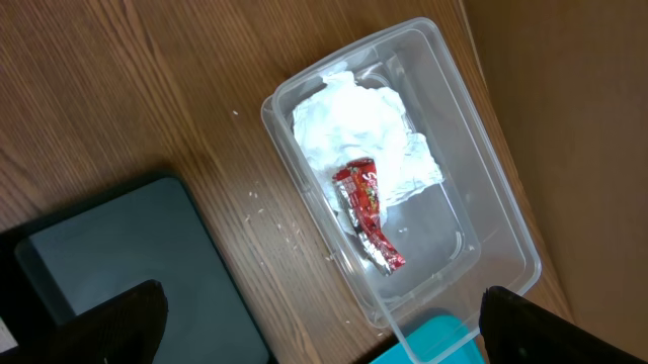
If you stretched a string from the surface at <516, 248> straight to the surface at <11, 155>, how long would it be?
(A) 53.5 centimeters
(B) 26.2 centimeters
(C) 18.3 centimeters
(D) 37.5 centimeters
A
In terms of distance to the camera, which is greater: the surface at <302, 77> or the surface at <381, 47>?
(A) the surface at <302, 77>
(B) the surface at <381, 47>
B
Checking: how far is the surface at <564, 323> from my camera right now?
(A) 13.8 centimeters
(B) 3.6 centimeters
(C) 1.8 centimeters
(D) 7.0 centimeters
D
